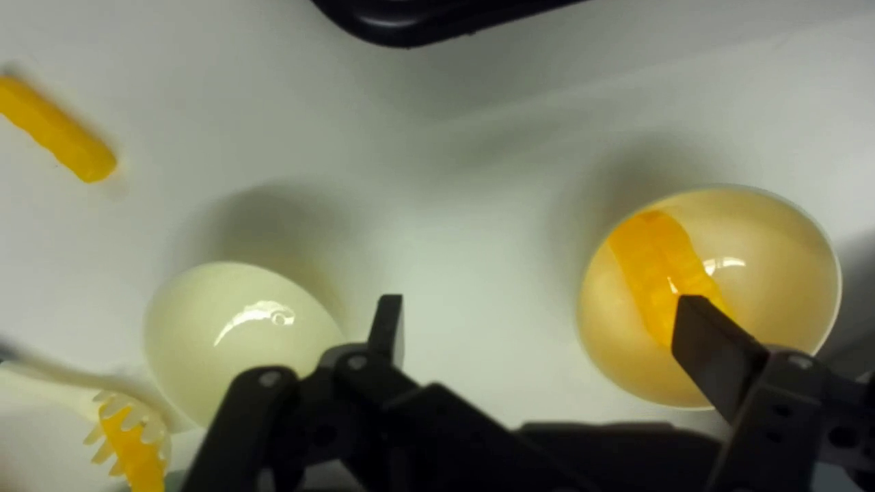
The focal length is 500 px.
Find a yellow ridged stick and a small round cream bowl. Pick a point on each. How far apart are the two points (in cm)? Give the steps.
Yellow ridged stick: pixel (57, 130), depth ~ 19.7 cm
Small round cream bowl: pixel (772, 274), depth ~ 17.8 cm
Difference in the image plane ~ 27.3 cm
Depth difference = 19.7 - 17.8 = 1.9 cm
Straight-line distance = sqrt(difference in the image plane**2 + depth difference**2) = sqrt(27.3**2 + 1.9**2) = 27.4 cm
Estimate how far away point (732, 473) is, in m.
0.07
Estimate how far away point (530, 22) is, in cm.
17.3
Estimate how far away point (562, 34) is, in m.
0.17
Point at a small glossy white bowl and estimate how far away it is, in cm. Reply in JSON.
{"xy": [232, 321], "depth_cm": 22.3}
